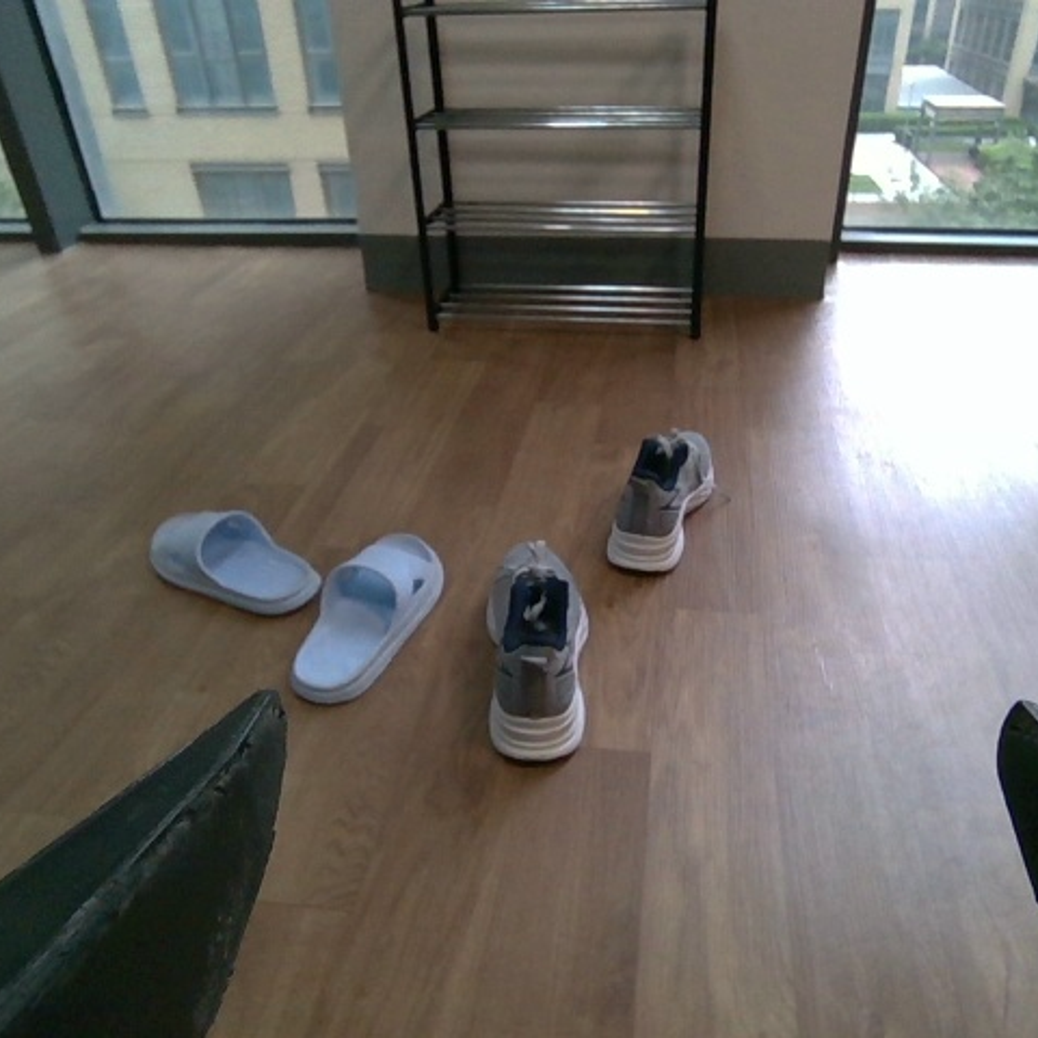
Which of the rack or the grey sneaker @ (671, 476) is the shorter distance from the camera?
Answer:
grey sneaker
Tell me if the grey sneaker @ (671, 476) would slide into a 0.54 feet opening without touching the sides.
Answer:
yes
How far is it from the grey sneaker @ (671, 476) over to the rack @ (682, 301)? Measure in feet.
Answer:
2.9
